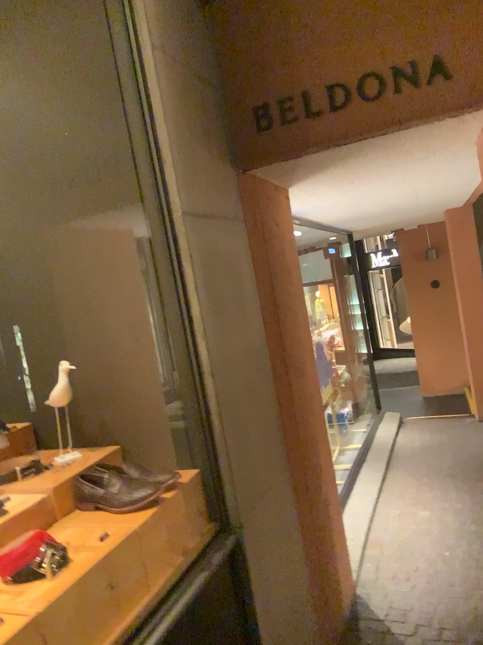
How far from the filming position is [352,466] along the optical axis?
189 inches

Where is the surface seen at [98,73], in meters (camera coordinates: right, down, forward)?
(-0.44, -0.75, 1.67)

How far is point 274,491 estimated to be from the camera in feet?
6.76

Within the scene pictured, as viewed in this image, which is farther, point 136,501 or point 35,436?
point 35,436

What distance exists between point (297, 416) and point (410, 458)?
310 cm

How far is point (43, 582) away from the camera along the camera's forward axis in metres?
1.14

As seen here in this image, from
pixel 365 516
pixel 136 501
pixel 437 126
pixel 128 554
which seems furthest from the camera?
pixel 365 516

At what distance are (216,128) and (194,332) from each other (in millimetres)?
828

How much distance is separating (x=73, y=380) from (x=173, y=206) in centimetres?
70

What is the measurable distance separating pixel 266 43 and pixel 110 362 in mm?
1304

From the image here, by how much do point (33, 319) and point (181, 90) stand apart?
93 centimetres

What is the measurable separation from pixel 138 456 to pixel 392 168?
1.82 m

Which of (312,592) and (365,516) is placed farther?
(365,516)

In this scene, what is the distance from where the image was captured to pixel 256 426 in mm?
1975

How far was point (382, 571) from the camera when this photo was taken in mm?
2994

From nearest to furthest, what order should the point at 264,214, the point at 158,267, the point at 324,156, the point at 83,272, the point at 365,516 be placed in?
the point at 158,267 < the point at 83,272 < the point at 324,156 < the point at 264,214 < the point at 365,516

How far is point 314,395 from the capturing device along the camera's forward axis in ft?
8.30

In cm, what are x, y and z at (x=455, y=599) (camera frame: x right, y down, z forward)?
(107, 141, 267)

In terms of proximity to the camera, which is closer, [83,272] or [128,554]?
[128,554]

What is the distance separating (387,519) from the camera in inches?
146

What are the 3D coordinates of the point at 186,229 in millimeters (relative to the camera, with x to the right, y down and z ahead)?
(-169, -268, 1670)

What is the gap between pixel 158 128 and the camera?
1.62 meters

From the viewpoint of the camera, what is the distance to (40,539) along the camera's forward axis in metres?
1.25
